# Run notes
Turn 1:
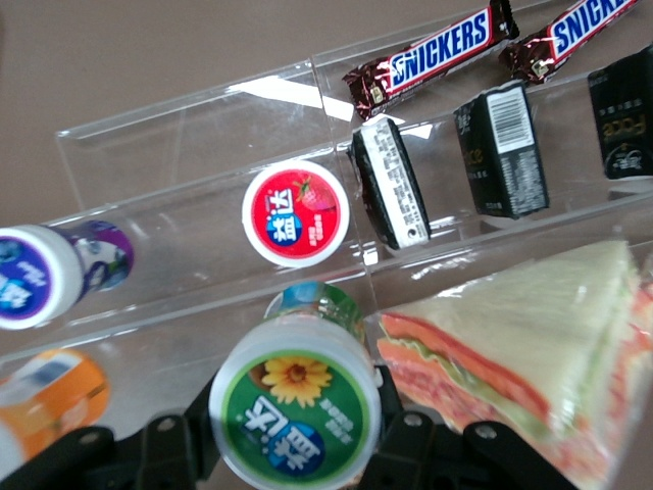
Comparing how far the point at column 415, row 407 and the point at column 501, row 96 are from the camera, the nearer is the point at column 415, row 407.
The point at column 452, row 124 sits 34.9 cm from the camera.
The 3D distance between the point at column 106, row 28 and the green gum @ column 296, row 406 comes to 39.0 cm.
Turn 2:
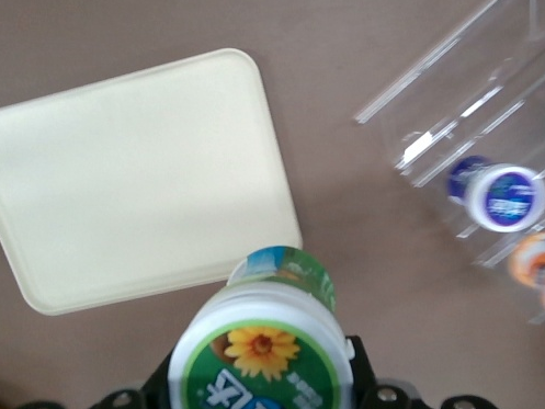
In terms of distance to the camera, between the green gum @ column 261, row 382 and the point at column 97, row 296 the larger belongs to the point at column 97, row 296.
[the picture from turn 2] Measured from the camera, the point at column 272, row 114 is 49.7 cm away.
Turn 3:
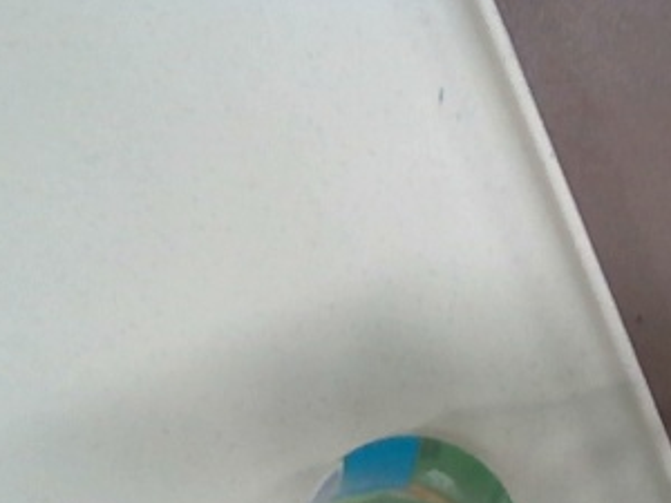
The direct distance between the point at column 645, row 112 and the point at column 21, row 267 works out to 15.3 cm.
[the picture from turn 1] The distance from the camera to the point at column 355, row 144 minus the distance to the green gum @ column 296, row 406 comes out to 10.8 cm.
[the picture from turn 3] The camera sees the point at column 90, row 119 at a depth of 21.6 cm.
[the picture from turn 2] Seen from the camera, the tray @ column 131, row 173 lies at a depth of 53.1 cm.
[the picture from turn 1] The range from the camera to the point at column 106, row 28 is 35.2 cm.
